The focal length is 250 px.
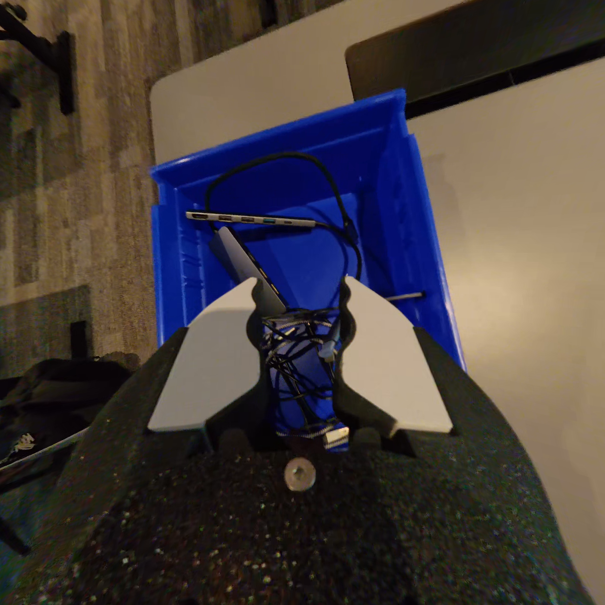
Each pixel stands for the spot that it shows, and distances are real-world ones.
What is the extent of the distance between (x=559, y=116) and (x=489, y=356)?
0.241 m

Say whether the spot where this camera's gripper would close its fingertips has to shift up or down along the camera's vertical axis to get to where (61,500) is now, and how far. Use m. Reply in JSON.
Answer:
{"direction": "down", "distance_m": 0.048}

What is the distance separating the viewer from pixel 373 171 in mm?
248

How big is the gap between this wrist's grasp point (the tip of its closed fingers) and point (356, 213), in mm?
171

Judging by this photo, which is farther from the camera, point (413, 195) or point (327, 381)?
point (327, 381)

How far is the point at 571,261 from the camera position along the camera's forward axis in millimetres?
231

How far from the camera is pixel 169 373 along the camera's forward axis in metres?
0.075

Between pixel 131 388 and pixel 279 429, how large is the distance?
0.773 ft

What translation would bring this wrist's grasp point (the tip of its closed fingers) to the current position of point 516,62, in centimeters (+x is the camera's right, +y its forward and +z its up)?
(21.8, 11.4, 23.4)

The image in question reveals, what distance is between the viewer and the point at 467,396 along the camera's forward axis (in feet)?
0.231

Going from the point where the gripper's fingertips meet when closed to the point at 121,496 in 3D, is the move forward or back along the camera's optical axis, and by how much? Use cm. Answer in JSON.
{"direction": "back", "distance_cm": 9.4}

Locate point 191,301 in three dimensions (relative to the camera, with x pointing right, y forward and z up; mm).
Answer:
(-103, 235, 1)

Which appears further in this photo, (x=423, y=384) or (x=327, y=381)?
(x=327, y=381)

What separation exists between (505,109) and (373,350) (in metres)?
0.327

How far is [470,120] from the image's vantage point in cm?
26.3

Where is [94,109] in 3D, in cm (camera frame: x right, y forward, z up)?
(-122.7, 149.6, 113.9)

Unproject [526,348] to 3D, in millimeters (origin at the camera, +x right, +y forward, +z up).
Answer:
(205, 233, -43)

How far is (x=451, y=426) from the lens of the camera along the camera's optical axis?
0.063 meters

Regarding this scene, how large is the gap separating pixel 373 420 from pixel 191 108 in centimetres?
43.9

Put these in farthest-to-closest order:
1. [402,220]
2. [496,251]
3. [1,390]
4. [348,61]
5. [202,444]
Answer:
[1,390]
[348,61]
[496,251]
[402,220]
[202,444]

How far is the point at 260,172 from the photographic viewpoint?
235 millimetres

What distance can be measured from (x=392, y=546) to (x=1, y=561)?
240.7 centimetres

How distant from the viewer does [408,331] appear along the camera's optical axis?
0.093m

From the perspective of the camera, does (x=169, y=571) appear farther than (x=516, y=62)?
No

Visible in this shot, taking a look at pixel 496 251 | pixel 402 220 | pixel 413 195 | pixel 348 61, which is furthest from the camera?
pixel 348 61

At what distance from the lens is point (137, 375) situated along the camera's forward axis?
7.5 centimetres

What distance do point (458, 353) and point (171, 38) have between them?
2.132 m
